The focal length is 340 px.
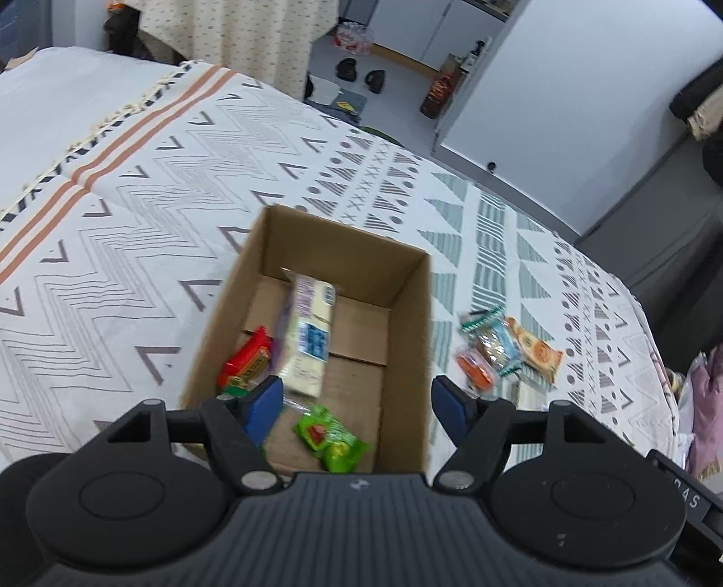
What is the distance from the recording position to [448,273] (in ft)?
1.460

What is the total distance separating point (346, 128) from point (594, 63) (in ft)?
3.947

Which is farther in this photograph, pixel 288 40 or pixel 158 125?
pixel 288 40

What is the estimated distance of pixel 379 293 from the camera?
345mm

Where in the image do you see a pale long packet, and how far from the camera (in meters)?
(310, 334), 0.283 meters

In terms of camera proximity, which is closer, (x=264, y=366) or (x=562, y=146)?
(x=264, y=366)

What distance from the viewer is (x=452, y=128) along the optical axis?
1.350 metres

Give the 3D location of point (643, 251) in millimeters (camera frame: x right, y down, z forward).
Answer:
(1219, -210, 1037)

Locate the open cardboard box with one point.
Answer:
(235, 312)

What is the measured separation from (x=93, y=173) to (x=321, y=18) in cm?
69.8

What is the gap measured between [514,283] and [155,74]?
792 millimetres

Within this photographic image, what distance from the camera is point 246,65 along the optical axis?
0.630m

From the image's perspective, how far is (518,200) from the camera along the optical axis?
1.486 m

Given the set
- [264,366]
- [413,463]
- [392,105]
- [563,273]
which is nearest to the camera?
[413,463]

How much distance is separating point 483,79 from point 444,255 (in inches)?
45.23

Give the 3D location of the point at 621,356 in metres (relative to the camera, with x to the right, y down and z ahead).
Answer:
(0.491, 0.105, 0.478)

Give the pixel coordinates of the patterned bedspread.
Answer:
[136,271]

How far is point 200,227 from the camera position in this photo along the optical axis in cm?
35.4

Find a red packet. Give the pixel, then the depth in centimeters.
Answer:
(246, 361), 26.5 centimeters

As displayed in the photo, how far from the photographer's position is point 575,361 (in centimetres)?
44.4

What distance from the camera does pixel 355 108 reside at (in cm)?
147.8

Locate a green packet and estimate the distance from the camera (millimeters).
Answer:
[330, 436], 247 millimeters
